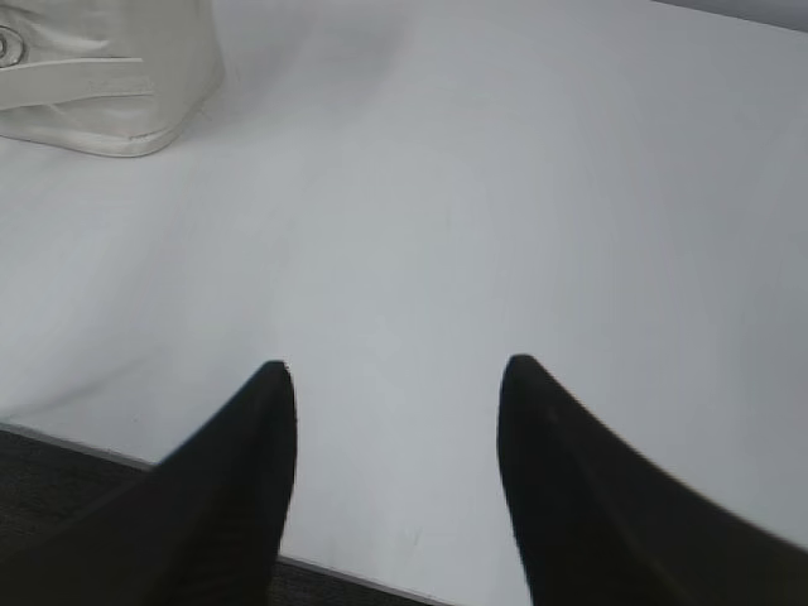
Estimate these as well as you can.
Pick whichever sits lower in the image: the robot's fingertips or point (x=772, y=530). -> Point (x=772, y=530).
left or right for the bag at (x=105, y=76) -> Left.
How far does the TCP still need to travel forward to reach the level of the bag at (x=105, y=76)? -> Roughly 310 millimeters.
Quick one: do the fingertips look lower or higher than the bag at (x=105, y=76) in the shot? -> Lower.
